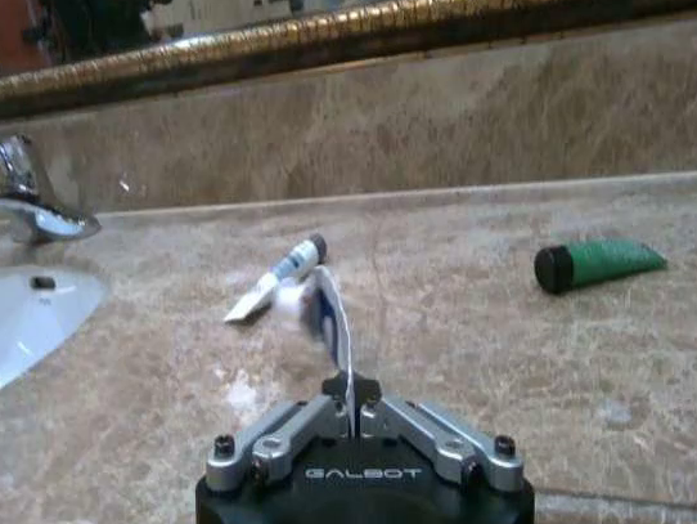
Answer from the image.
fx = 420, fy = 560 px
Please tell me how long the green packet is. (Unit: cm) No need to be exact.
9
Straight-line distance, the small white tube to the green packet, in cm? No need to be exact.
25
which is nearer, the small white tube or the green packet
green packet
